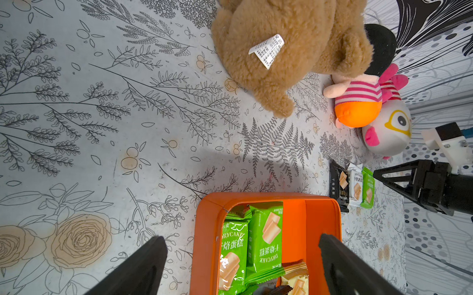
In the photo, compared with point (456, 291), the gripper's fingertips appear higher.
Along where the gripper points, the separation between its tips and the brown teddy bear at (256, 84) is 13.6 cm.
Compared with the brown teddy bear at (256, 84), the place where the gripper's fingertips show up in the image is lower.
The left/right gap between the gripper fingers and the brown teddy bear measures 1.9 cm to the right.
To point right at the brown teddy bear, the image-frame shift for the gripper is up.
